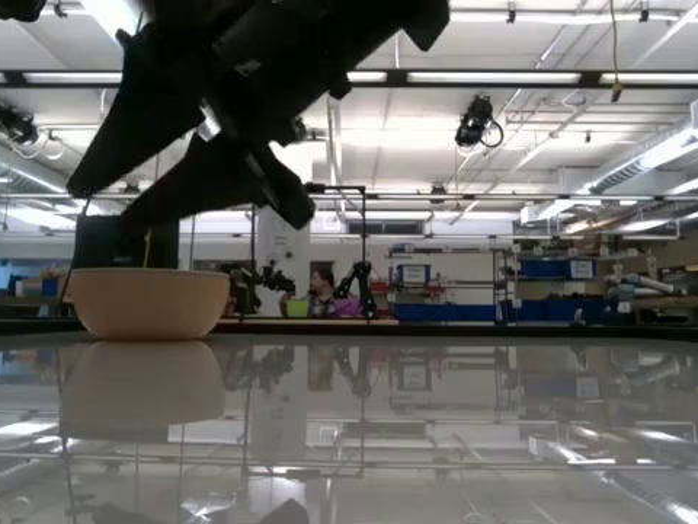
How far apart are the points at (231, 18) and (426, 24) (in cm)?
10.8
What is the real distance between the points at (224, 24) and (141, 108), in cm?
6.7
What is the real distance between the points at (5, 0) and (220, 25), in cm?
19.9
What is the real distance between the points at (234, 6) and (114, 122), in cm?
8.9
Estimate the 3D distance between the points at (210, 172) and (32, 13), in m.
0.219
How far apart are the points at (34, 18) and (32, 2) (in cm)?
1.4
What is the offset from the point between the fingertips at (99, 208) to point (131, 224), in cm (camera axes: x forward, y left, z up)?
1.1, -1.2, -0.7
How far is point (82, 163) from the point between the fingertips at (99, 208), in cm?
2.5
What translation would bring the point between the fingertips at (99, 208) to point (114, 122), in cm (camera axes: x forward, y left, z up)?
-1.9, -1.6, 3.8
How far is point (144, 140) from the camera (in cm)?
21.4
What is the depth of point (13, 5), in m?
0.337
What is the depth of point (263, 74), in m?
0.224
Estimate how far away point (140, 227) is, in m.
0.256
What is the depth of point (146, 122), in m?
0.209
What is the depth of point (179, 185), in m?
0.263
